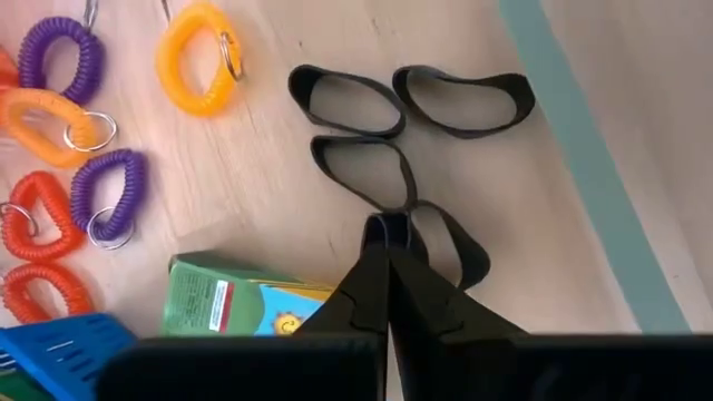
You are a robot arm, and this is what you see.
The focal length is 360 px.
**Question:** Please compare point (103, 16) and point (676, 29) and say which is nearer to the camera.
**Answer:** Point (676, 29)

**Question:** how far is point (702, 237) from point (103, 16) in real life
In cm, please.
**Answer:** 31.3 cm

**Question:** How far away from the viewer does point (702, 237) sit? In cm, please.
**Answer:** 15.4 cm

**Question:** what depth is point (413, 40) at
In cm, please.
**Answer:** 16.9 cm

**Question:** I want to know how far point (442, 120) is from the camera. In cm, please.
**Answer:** 17.0 cm

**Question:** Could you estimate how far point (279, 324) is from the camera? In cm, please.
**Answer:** 16.2 cm

